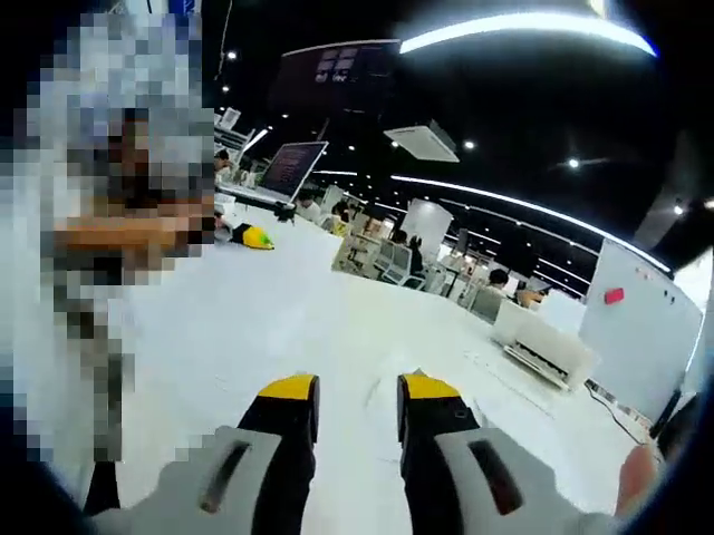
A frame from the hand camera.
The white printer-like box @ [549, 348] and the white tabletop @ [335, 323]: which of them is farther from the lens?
That's the white printer-like box.
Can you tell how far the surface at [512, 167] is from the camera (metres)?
Roughly 2.819 metres.
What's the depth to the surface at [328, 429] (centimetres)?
16.7 centimetres or so.
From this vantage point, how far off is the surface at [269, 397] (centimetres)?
I'd say 8.1 centimetres.
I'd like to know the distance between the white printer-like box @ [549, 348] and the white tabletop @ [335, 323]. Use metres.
About 0.678 metres.
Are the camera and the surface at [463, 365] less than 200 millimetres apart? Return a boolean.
False
